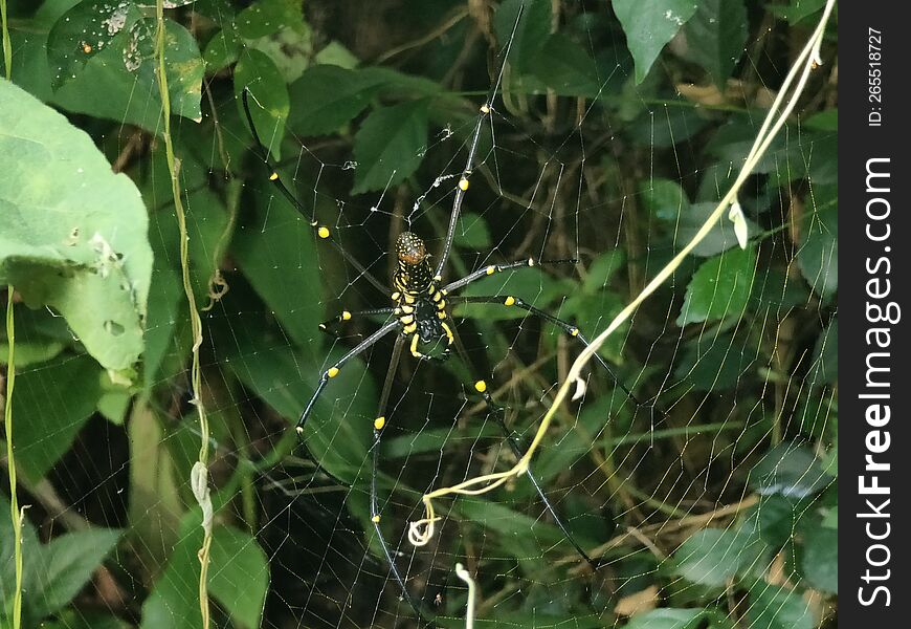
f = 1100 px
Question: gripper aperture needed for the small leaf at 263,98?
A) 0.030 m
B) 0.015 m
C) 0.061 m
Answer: B

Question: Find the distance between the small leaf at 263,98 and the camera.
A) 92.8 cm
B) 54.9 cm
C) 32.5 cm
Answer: C

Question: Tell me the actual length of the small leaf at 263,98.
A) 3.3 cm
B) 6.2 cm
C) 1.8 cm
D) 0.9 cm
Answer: A

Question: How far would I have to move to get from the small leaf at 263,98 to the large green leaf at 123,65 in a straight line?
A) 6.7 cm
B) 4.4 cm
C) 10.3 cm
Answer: B

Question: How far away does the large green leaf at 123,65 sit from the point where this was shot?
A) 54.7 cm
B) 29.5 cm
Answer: B

